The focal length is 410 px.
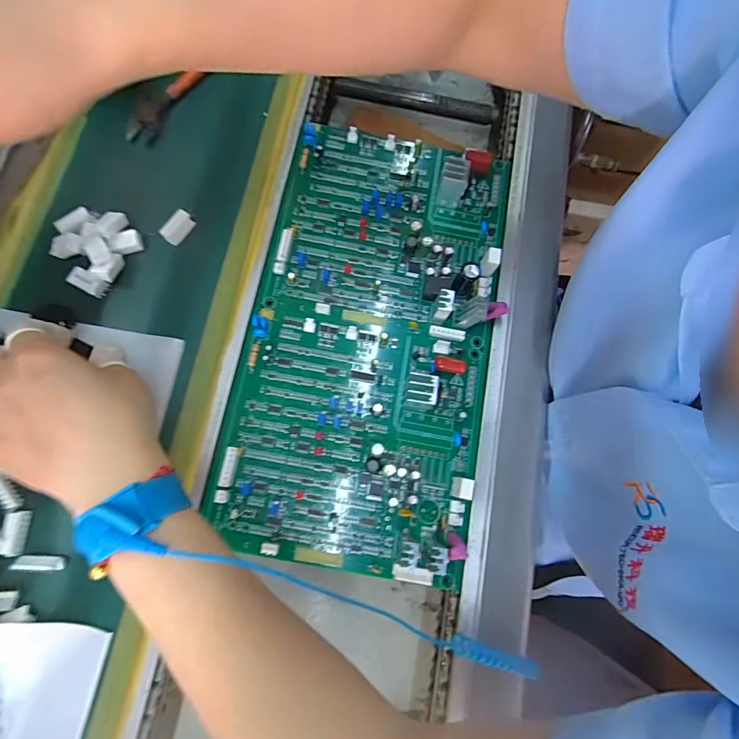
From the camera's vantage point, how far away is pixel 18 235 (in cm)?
31.7

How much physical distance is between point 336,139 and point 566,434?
12.21 inches

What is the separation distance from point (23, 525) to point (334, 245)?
0.295m

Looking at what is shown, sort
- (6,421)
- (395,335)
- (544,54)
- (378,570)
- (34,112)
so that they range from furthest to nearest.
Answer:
1. (395,335)
2. (378,570)
3. (544,54)
4. (6,421)
5. (34,112)

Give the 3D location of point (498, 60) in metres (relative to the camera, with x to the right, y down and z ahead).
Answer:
(0.077, -0.185, 0.246)

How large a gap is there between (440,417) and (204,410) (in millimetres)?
175

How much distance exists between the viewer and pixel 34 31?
0.493 ft

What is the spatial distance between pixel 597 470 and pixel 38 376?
0.328m

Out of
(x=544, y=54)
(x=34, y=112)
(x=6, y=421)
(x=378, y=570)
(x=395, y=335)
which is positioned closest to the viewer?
(x=34, y=112)

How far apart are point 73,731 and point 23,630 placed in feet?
0.220

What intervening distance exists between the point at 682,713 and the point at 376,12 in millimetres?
354

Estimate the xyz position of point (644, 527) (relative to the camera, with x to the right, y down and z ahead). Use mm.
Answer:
(160, 92, 240)

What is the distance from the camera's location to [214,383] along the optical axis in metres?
0.303

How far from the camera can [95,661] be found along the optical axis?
0.831ft

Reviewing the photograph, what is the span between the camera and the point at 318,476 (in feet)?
0.982

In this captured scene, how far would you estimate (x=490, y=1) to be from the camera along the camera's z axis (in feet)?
0.724

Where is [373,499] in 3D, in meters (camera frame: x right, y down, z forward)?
(0.003, 0.094, 0.299)

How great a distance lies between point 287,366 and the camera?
31.6 cm

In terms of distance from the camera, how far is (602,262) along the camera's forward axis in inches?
9.20

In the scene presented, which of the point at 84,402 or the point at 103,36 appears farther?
the point at 84,402

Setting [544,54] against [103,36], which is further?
[544,54]

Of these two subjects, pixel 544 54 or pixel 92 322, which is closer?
pixel 544 54

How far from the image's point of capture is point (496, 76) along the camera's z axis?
258 mm
